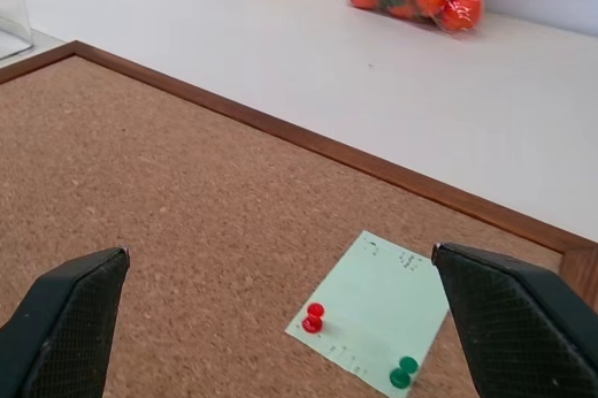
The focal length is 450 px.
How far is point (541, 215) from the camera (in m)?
0.256
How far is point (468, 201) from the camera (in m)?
0.240
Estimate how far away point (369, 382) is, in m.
0.164
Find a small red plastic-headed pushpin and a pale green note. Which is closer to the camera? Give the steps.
Small red plastic-headed pushpin: pixel (315, 311), depth ~ 17.2 cm
Pale green note: pixel (382, 297), depth ~ 19.2 cm
Depths: 17.2 < 19.2
Closer: small red plastic-headed pushpin
